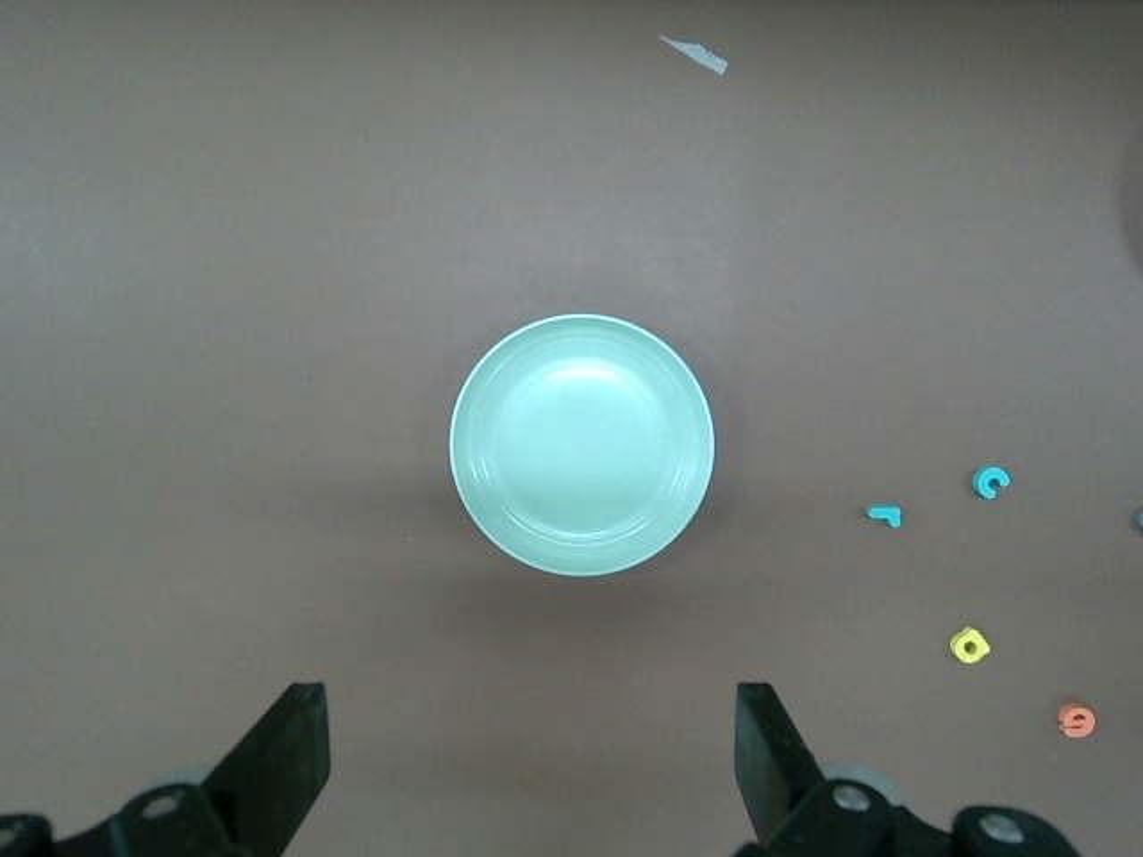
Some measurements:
Query: Planning a pinch grasp on the round pale mint-green plate seen at (581, 441): how wide is it?
Result: About 197 mm.
